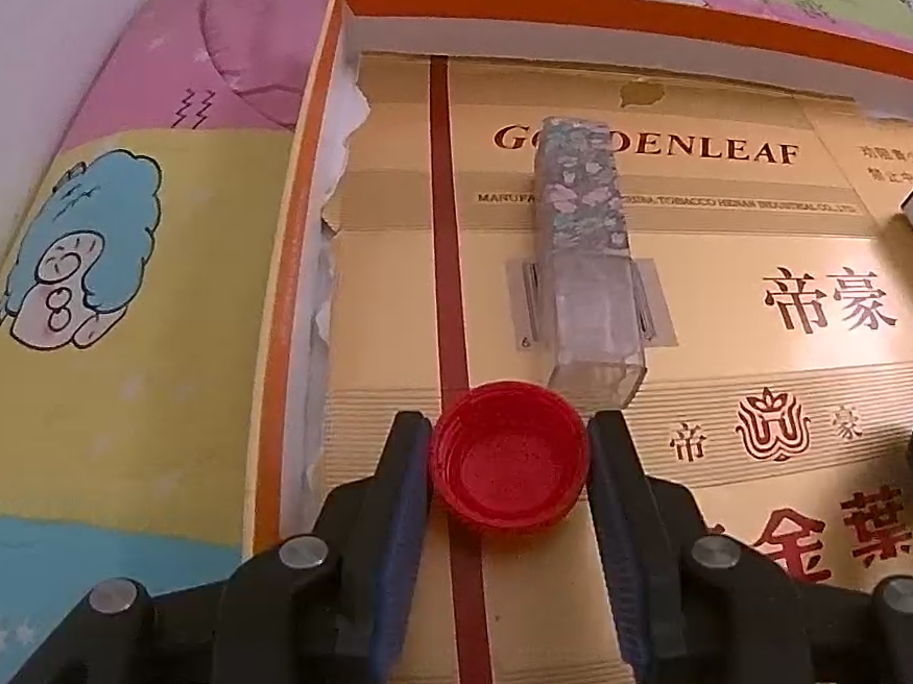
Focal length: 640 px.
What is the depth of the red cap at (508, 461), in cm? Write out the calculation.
Actual size ~ 3.1 cm
Endpoints: (508, 380), (508, 533)
Size in pixels = 533 - 380 = 153 px
Distance from the camera = focal length * actual size / size in pixels = 640 * 3.1 / 153 = 13.0 cm
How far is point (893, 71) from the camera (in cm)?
24.2
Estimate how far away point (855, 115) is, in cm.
24.7
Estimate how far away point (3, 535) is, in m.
0.103
